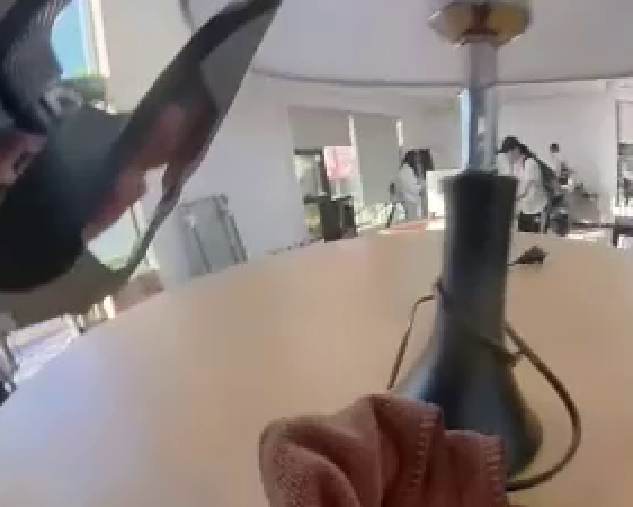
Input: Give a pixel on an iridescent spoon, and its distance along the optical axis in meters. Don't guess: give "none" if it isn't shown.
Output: none
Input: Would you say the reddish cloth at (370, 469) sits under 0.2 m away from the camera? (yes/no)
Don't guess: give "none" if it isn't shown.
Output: Yes.
